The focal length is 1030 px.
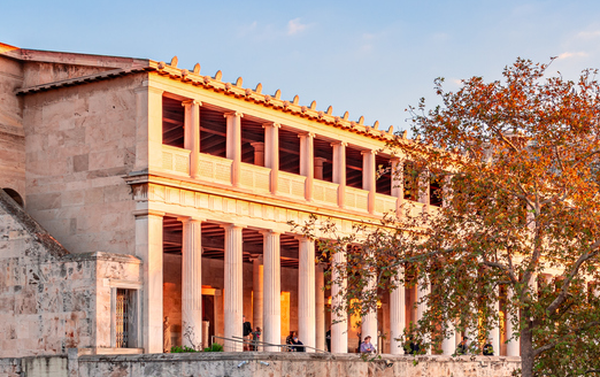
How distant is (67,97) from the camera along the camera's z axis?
32.2 metres

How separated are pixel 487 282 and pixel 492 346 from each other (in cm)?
2092

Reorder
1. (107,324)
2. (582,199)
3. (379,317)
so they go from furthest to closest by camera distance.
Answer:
1. (379,317)
2. (107,324)
3. (582,199)

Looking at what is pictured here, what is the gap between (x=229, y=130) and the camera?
107 ft

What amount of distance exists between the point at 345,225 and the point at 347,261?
41.9 feet

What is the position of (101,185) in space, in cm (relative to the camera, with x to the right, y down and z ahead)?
(-578, -6, 3123)

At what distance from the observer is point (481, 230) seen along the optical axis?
73.4ft

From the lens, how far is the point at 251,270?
45622 millimetres

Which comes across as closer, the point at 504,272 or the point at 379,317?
the point at 504,272

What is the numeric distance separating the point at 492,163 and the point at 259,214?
12.5m

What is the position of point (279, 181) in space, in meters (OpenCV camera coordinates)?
(-0.63, -0.23, 34.60)

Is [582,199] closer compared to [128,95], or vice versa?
[582,199]

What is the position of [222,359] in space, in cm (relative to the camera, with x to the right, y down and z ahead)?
(-177, 394, 2399)

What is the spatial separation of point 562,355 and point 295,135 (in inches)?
737

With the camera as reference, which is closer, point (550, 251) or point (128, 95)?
point (550, 251)

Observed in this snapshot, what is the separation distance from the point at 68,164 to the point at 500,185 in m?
15.4

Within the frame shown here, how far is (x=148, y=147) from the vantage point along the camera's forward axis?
98.6ft

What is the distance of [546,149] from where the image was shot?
70.9 ft

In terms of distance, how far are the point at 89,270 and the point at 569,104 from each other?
1335cm

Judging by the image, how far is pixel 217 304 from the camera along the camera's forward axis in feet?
140

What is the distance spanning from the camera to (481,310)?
2278cm

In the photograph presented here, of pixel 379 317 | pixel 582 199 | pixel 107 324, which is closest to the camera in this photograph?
pixel 582 199

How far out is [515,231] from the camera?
871 inches
